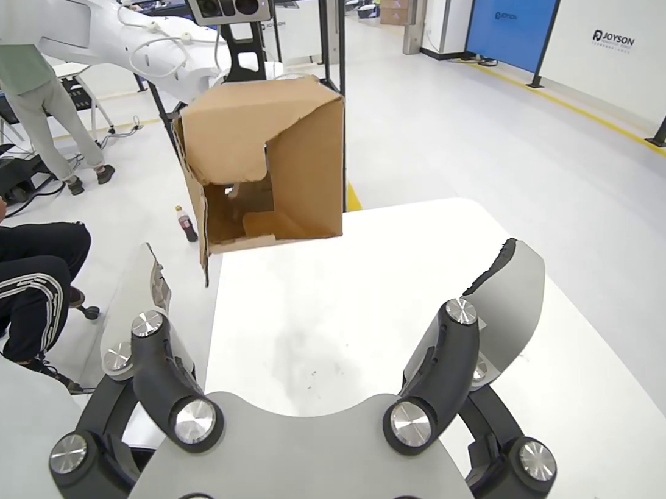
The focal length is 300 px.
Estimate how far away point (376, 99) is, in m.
3.063
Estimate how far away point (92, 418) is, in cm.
7.3
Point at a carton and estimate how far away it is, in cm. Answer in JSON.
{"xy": [259, 147], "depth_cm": 14.5}
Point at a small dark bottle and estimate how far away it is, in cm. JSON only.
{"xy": [183, 218], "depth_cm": 167.0}
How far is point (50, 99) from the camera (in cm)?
193.9
